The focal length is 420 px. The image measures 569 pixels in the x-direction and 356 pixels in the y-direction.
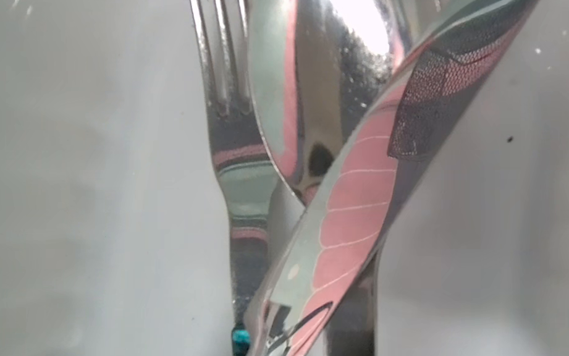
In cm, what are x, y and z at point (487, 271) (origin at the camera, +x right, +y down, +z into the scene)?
(6.2, 2.7, 11.7)

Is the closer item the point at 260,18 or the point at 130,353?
the point at 260,18

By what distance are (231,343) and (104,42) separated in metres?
0.091

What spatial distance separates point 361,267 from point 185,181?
0.067 m

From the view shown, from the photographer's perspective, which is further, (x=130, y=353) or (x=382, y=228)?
(x=130, y=353)

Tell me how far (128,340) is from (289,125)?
0.083m

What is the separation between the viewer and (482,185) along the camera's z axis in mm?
117

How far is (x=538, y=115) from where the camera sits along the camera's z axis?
11.3 cm

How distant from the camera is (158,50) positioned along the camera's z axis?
132mm

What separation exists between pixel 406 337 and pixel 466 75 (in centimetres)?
8.1

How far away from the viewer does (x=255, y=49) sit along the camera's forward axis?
4.00 inches

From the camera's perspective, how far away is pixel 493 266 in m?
0.117

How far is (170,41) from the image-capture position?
0.131 metres

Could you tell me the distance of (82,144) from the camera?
0.137 meters

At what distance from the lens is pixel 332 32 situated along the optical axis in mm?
95

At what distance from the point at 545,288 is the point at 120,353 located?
13.1 centimetres

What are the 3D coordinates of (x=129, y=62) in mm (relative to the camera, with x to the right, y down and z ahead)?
(-44, -32, 133)

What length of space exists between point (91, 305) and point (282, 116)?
86mm

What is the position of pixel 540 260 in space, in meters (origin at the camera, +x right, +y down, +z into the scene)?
(0.078, 0.023, 0.115)

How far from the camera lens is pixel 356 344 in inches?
3.22
